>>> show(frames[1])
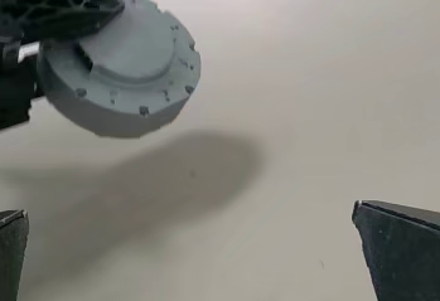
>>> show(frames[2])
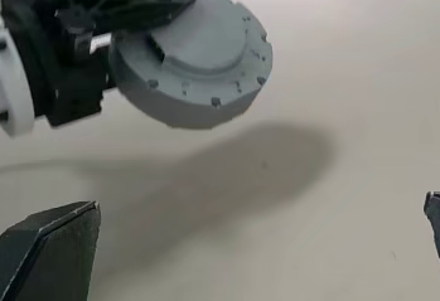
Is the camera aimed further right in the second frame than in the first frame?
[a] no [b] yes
[a] no
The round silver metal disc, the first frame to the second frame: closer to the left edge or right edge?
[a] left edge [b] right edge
[b] right edge
